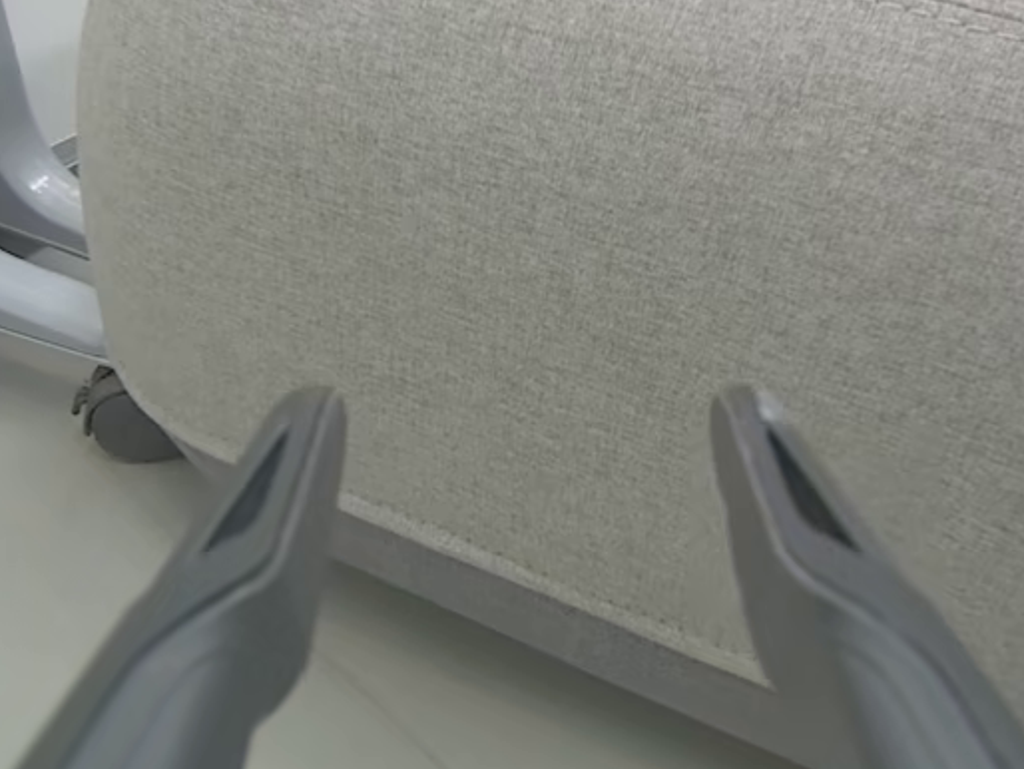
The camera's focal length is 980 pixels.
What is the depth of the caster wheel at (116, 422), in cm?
52.4
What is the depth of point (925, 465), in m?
0.253
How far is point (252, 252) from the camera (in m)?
0.315
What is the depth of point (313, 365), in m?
0.329
